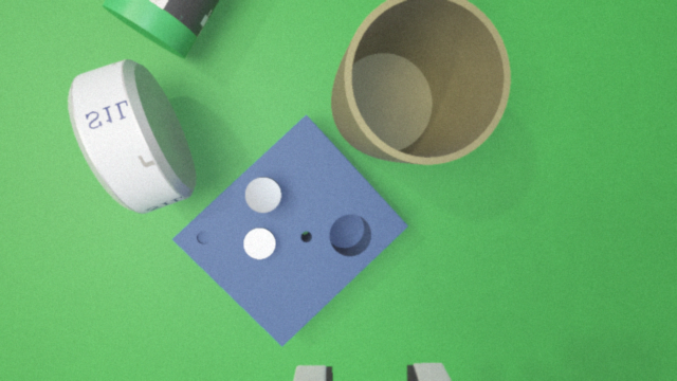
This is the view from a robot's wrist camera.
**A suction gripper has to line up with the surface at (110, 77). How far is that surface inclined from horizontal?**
~43°

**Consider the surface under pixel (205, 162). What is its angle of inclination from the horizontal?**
~0°

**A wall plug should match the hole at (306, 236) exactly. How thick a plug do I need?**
~8mm

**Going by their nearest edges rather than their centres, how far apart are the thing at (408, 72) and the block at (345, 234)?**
~9mm

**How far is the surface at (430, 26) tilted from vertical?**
~1°

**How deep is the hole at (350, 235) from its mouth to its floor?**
~28mm

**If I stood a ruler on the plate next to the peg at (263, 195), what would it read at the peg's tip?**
~15mm

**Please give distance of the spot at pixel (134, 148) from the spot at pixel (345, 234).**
~154mm

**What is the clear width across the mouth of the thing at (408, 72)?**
~78mm

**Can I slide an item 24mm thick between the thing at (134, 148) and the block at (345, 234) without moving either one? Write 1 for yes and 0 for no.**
0

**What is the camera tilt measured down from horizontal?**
~82°

